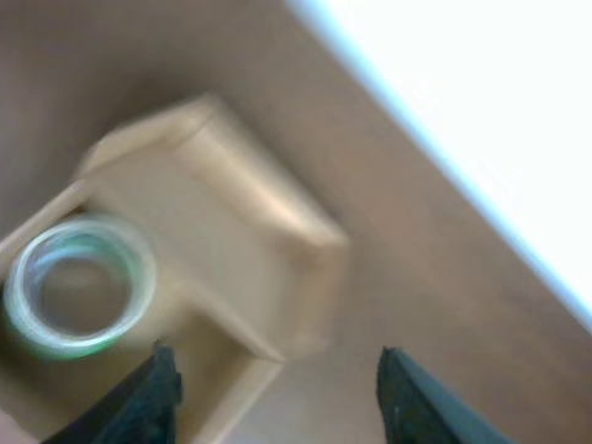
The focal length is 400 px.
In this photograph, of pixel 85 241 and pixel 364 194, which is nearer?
pixel 85 241

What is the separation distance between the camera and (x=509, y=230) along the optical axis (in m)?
0.524

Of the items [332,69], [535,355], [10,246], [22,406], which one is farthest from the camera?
[535,355]

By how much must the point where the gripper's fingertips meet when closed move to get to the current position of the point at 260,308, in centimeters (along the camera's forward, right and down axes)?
(22.8, -2.5, 3.6)

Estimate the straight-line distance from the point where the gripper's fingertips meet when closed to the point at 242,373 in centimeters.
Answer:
25.6

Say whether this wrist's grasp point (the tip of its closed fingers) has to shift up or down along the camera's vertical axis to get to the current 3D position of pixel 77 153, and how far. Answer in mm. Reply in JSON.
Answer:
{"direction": "up", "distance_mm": 96}

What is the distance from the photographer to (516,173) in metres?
0.481

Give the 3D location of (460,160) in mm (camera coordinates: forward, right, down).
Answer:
(509, 206, -77)

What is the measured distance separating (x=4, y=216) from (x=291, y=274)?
0.855 ft

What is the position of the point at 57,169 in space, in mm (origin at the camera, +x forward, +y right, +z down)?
(345, -212, -47)

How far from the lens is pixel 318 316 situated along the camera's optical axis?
415mm

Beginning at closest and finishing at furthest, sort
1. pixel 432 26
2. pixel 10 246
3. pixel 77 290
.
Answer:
1. pixel 10 246
2. pixel 77 290
3. pixel 432 26

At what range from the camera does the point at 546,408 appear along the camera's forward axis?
0.508 meters

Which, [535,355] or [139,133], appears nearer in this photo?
[139,133]

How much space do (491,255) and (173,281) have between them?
38.4 centimetres

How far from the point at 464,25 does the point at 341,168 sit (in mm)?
191

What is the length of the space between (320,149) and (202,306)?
8.11 inches

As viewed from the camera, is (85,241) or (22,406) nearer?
(22,406)

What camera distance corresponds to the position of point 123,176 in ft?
0.990

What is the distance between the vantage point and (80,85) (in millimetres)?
360

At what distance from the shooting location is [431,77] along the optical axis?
0.461 meters

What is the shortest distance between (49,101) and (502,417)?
593 millimetres

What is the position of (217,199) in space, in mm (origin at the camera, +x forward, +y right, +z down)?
(388, -77, -22)

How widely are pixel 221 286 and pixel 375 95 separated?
30.3 cm

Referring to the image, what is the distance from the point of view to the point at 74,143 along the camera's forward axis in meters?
0.352

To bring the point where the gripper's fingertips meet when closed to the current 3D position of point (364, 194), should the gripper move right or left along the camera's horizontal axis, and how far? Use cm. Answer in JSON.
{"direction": "right", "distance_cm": 8.0}

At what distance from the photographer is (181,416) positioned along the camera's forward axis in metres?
0.352
